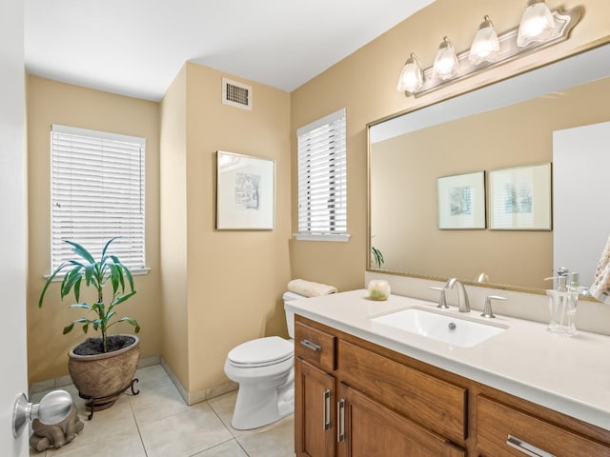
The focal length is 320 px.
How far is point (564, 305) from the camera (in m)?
1.181
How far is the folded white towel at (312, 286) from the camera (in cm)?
239.6
